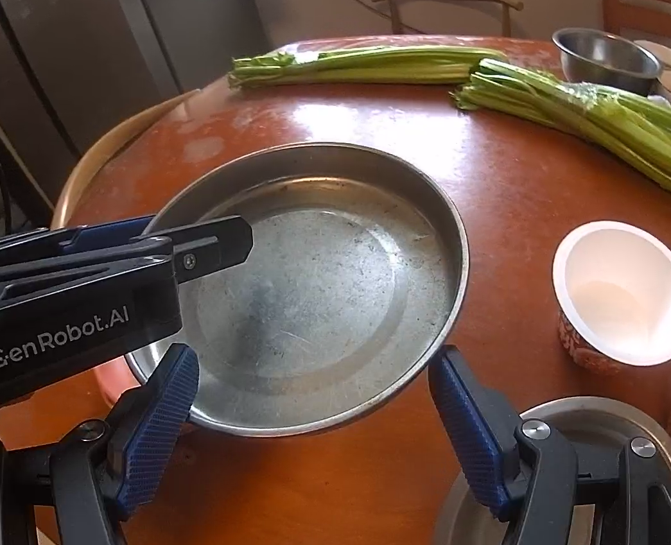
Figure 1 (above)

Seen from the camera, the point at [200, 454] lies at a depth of 236 mm.
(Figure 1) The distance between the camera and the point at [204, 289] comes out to 154 mm.
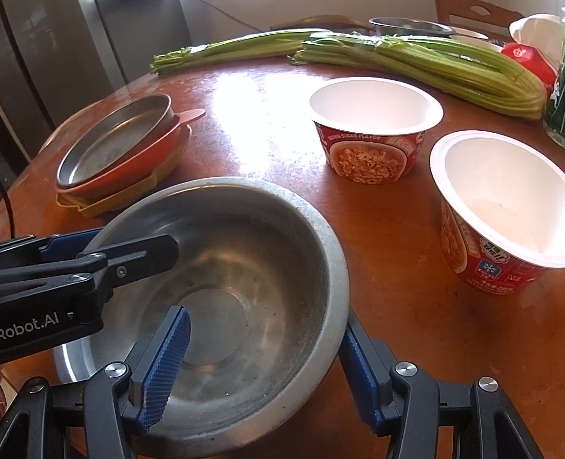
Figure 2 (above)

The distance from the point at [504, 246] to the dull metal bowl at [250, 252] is 128 mm.
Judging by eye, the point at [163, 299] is 154 mm from the camera.
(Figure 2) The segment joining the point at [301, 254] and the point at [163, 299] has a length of 83 mm.
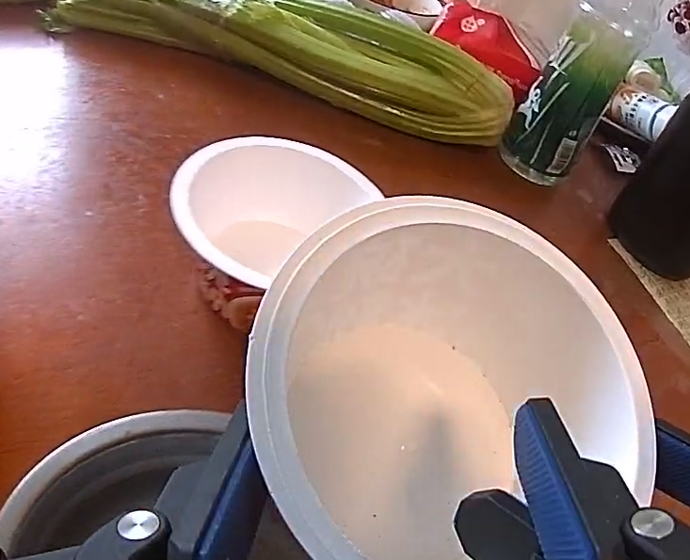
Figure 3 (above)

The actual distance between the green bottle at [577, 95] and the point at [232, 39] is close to 275 mm.
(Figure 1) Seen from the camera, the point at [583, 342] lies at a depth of 202 mm.
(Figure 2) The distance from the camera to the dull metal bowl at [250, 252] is 161 mm.
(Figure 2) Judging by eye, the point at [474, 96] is 281 mm from the camera.
